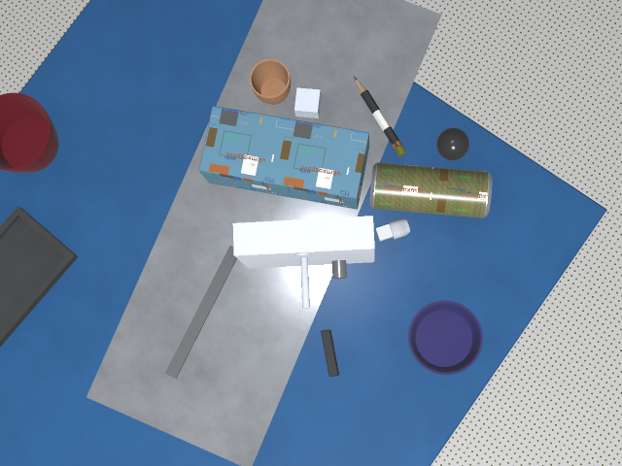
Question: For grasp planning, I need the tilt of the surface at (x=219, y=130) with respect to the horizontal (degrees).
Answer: about 0 degrees

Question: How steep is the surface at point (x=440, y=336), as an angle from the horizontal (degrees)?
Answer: about 0 degrees

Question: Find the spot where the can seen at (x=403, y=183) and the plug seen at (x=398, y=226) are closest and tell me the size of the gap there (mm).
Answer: about 9 mm

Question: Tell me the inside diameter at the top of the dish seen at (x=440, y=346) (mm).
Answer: about 78 mm

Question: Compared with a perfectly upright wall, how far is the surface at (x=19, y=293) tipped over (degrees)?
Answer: about 90 degrees

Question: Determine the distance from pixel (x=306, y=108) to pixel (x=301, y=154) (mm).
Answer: about 78 mm

